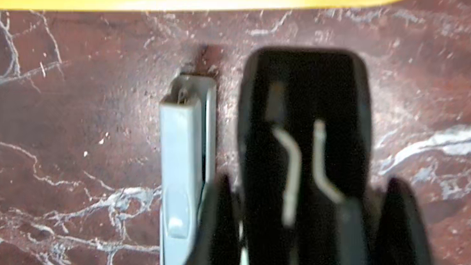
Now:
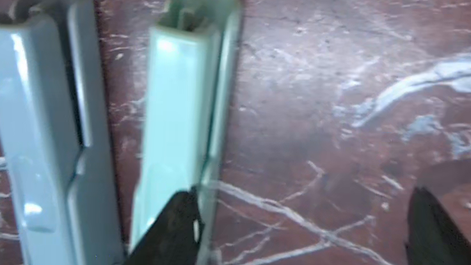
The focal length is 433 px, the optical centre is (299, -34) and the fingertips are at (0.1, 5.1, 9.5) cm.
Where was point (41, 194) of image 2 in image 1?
[183, 212]
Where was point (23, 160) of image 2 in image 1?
[174, 190]
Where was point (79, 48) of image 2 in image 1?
[209, 117]
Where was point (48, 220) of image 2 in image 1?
[184, 230]
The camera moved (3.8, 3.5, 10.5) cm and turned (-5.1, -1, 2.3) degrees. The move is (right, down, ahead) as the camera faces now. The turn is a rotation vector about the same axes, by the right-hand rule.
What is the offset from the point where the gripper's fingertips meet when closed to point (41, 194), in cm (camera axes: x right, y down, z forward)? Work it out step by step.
Match in image 1: (183, 212)
Lens distortion: small
With the camera's turn undone = (183, 212) rotated by (5.1, 1, -2.3) degrees = (205, 166)
Disparity in x = 205 - 41 = 164 px
Pixels from centre = 205 - 299 = -94 px
Depth = (focal length × move right - pixels from centre × move ahead) / disparity = (433 × 3.8 - (-94) × 10.5) / 164 = (1645.4 - (-987)) / 164 = 2632.4 / 164 = 16.1 cm
Right of the camera ≈ -9.6 cm
Down from the camera ≈ 7.9 cm
From the fingertips = (right, down, depth) - fingertips = (-9.6, 7.9, 16.1) - (0.1, 5.1, 9.5) = (-9.7, 2.8, 6.6) cm
Between the fingers? no
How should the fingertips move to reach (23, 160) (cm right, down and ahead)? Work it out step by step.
Match in image 1: (174, 190)
Lens distortion: small
With the camera's turn undone = (174, 190) rotated by (5.1, 1, -2.3) degrees = (195, 147)
Disparity in x = 195 - 23 = 172 px
Pixels from centre = 195 - 299 = -104 px
Depth = (focal length × move right - pixels from centre × move ahead) / disparity = (433 × 3.8 - (-104) × 10.5) / 172 = (1645.4 - (-1092)) / 172 = 2737.4 / 172 = 15.9 cm
Right of the camera ≈ -10.2 cm
Down from the camera ≈ 6.7 cm
From the fingertips = (right, down, depth) - fingertips = (-10.2, 6.7, 15.9) - (0.1, 5.1, 9.5) = (-10.3, 1.6, 6.4) cm
Between the fingers? no
